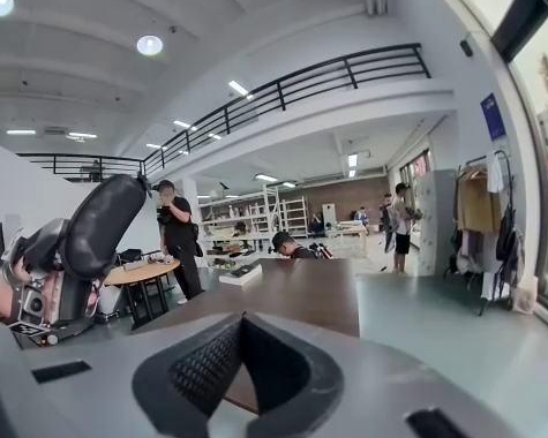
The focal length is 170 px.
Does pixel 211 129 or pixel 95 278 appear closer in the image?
pixel 95 278

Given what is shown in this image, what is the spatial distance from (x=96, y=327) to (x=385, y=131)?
6228 millimetres

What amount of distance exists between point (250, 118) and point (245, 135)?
0.518m

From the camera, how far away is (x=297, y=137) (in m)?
2.857

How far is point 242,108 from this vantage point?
344.3 centimetres

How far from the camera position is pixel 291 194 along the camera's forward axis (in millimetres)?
7645

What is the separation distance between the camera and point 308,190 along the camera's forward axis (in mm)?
7610

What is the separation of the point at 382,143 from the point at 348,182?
2.868 meters

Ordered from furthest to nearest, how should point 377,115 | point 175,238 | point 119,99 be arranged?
point 119,99, point 377,115, point 175,238

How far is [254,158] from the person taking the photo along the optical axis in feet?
13.670

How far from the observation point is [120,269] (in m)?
1.593

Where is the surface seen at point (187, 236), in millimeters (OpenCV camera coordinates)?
(-1106, 225, 2037)

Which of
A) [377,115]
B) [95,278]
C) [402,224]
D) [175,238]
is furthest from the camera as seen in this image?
[402,224]

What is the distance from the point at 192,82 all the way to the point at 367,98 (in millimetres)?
4352

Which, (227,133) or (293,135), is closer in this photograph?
(293,135)

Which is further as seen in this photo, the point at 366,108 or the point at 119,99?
the point at 119,99

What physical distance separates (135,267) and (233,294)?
161.9 centimetres

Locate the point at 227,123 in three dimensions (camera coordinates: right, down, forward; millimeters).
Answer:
(-963, -2136, 3523)

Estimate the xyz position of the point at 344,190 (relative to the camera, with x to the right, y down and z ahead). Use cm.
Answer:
(289.3, -116.1, 705.1)

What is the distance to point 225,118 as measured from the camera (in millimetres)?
3506

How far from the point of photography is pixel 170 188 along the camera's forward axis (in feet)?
6.572

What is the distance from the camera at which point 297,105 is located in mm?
2936

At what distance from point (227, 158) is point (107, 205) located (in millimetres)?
3524
